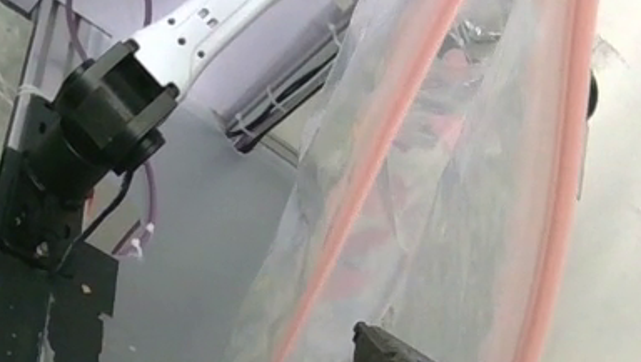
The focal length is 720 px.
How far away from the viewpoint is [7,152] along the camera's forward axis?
60.3 cm

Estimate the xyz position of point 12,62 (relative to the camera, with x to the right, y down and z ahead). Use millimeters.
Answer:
(-306, -120, 689)

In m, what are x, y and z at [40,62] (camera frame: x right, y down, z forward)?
(-0.288, -0.124, 0.719)

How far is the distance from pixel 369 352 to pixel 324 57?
0.774m

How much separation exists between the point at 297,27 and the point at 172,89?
372 mm

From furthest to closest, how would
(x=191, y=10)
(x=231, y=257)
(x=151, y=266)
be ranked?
(x=231, y=257) → (x=151, y=266) → (x=191, y=10)

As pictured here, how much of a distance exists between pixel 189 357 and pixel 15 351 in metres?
0.178

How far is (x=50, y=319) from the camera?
52.6cm

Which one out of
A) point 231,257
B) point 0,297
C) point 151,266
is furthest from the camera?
point 231,257

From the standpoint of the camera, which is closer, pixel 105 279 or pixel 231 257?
pixel 105 279

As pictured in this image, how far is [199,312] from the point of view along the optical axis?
0.676 metres

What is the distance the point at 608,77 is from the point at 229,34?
0.812 meters

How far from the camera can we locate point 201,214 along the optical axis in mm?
779

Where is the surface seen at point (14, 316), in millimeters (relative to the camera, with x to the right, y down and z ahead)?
(-228, 100, 502)

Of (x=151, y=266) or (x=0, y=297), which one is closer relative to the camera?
(x=0, y=297)

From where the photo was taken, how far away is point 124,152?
54.6 centimetres

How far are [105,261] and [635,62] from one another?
917mm

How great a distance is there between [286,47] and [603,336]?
1.006 meters

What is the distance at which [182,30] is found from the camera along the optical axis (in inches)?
22.23

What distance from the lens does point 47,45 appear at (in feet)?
2.445

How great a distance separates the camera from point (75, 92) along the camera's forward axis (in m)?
0.532

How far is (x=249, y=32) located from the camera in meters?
0.890
